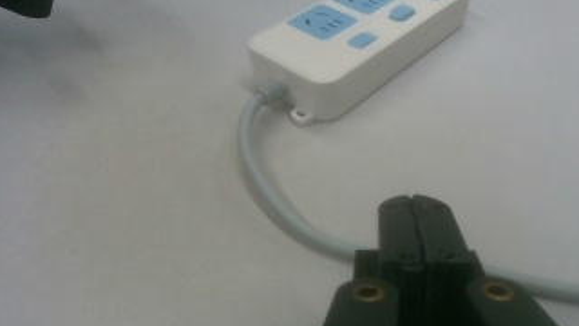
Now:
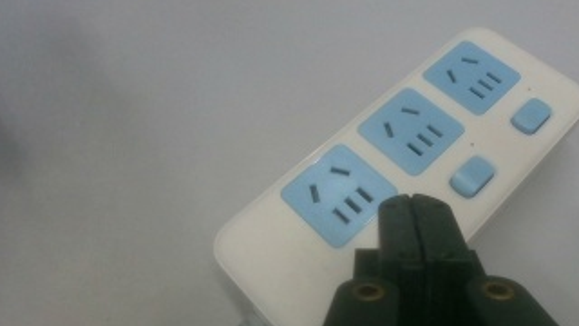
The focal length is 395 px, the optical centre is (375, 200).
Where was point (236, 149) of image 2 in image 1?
[251, 34]
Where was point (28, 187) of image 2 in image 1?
[110, 55]
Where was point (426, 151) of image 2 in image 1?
[372, 5]
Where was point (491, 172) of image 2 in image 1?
[412, 11]
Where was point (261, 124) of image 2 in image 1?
[267, 23]
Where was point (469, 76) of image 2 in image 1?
out of view
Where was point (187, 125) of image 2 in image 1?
[217, 25]
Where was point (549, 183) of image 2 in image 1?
[455, 42]
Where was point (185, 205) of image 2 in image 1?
[220, 58]
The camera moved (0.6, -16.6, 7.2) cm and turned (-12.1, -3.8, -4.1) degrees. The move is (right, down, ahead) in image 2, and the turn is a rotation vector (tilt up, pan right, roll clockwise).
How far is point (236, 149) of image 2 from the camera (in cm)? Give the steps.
Same point in image 1: (251, 34)
Lens distortion: small
With the camera's turn undone = (251, 34) rotated by (12.1, 3.8, 4.1) degrees = (282, -80)
Disparity in y = -80 - 149 = -229 px
Pixels from centre = -80 - 200 = -280 px
Depth = (focal length * move down - pixels from centre * move ahead) / disparity = (395 * (-16.6) - (-280) * 7.2) / (-229) = (-6557 - (-2016)) / (-229) = -4541 / (-229) = 19.8 cm
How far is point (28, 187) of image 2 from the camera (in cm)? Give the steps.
Same point in image 1: (110, 55)
Lens distortion: small
With the camera's turn undone = (110, 55) rotated by (12.1, 3.8, 4.1) degrees = (134, -60)
Disparity in y = -60 - 187 = -247 px
Pixels from centre = -60 - 200 = -260 px
Depth = (focal length * move down - pixels from centre * move ahead) / disparity = (395 * (-16.6) - (-260) * 7.2) / (-247) = (-6557 - (-1872)) / (-247) = -4685 / (-247) = 19.0 cm
